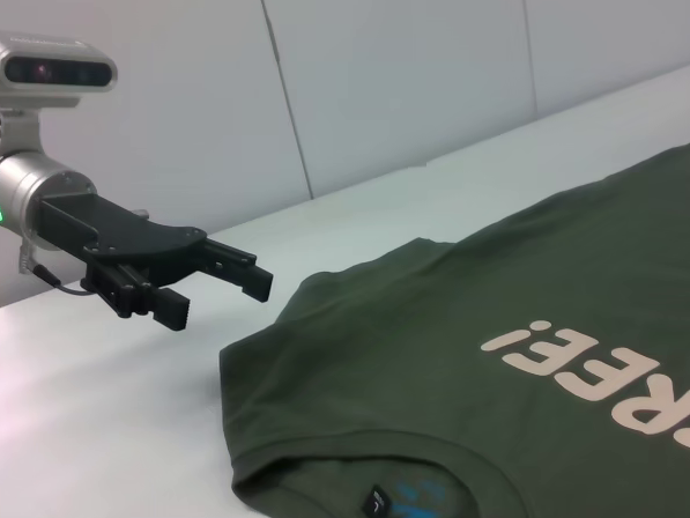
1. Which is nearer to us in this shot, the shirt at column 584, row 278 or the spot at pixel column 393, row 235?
It looks like the shirt at column 584, row 278 is nearer.
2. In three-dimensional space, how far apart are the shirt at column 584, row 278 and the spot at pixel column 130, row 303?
roughly 0.318 m
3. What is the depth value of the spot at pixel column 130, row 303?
Looks like 0.425 m.
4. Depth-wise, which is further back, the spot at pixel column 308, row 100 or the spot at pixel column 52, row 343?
The spot at pixel column 308, row 100 is deeper.
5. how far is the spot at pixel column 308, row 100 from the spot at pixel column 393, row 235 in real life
Approximately 0.293 m.
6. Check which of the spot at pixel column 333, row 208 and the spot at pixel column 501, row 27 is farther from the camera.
I think the spot at pixel column 501, row 27.
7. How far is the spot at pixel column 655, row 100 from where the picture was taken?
I'd say 1.000 m.
